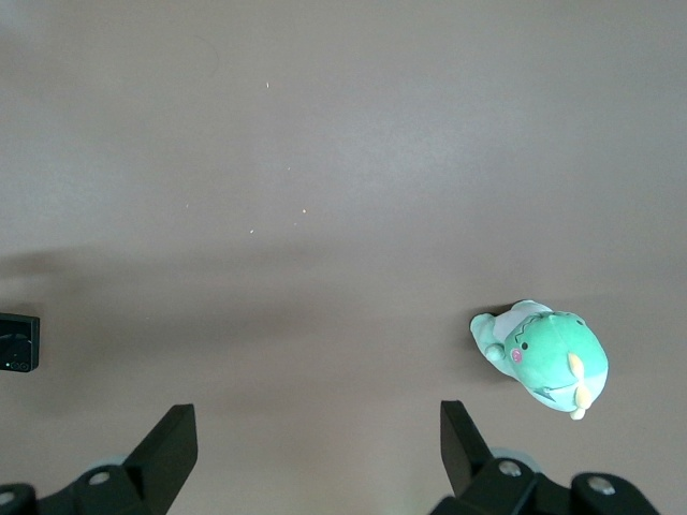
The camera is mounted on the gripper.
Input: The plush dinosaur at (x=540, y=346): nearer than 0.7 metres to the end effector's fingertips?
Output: yes
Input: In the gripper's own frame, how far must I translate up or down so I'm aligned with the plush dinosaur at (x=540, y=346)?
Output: down by 0.067 metres
